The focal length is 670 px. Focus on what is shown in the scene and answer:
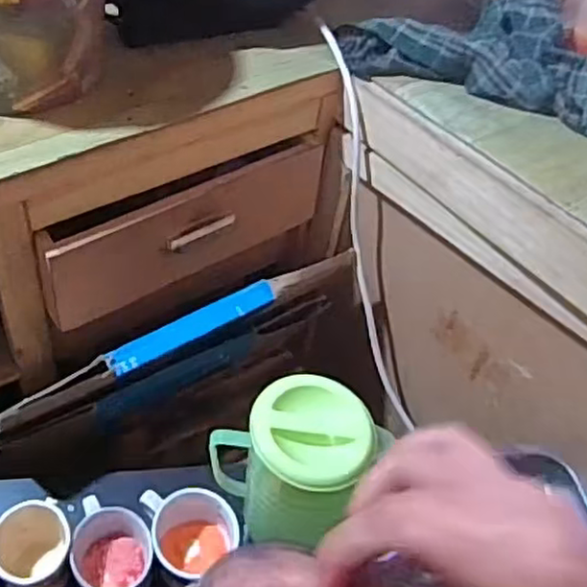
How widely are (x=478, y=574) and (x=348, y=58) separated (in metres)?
0.761

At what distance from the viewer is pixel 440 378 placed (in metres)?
1.019

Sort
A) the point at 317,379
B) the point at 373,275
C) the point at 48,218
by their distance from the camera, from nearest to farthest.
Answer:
the point at 317,379, the point at 48,218, the point at 373,275

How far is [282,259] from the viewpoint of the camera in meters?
1.066

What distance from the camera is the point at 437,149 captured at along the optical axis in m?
0.812

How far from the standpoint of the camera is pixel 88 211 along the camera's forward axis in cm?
76.6

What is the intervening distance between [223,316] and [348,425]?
0.922 feet

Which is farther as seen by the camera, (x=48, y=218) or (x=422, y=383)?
(x=422, y=383)

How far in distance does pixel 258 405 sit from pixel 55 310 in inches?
12.86

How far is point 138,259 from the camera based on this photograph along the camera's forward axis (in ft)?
2.741

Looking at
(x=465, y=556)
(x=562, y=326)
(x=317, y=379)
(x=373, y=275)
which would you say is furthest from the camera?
(x=373, y=275)

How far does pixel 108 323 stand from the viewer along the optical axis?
3.198ft

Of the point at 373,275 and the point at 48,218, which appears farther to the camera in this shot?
the point at 373,275

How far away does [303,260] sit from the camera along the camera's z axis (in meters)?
1.074

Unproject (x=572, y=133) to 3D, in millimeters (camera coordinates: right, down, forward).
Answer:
(306, -187, 817)

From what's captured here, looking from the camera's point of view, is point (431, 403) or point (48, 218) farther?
point (431, 403)

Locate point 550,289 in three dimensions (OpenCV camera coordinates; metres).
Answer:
(0.263, -0.011, 0.786)

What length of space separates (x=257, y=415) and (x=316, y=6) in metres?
0.587

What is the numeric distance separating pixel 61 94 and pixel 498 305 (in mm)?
585

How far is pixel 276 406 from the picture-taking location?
0.639 metres

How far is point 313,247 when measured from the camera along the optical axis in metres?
1.057

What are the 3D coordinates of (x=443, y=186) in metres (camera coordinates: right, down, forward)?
(0.172, -0.133, 0.841)

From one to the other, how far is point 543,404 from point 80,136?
637mm
